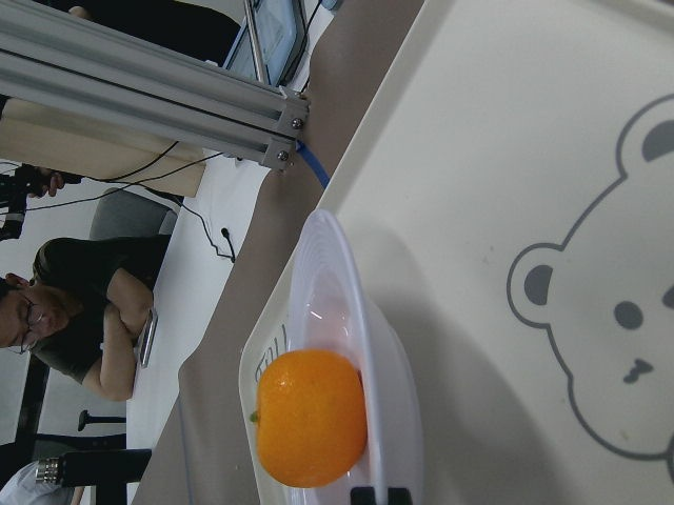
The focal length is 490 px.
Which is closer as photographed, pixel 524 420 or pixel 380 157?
pixel 524 420

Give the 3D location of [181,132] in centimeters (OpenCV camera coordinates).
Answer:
(-12.6, -9.6, 39.3)

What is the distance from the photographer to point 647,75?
18.1 cm

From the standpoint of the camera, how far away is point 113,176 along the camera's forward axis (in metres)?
1.07

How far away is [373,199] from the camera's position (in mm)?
323

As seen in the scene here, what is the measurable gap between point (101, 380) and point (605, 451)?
57.04 inches

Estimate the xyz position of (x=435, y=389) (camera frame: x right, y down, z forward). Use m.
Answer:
(0.050, 0.071, 0.247)

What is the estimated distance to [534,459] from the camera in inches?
7.68

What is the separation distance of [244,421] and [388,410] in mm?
275

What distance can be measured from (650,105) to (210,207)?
932 mm

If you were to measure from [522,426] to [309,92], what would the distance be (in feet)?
1.08

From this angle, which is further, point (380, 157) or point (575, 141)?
point (380, 157)

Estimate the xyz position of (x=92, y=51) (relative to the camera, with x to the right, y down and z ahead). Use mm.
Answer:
(-170, -139, 336)

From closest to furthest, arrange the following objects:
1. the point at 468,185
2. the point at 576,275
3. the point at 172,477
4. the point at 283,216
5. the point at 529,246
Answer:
the point at 576,275 → the point at 529,246 → the point at 468,185 → the point at 283,216 → the point at 172,477

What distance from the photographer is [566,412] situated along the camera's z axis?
18.7 cm

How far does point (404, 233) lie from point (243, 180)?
2.035 feet

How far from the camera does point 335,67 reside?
15.66 inches

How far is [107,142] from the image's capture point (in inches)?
39.42

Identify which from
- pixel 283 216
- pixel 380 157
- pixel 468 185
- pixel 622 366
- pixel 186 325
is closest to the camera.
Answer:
pixel 622 366

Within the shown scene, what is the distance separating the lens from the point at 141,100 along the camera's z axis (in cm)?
36.5

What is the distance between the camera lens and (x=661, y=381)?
16.0 centimetres

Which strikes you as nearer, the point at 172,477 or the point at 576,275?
the point at 576,275

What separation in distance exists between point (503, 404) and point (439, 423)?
42 mm
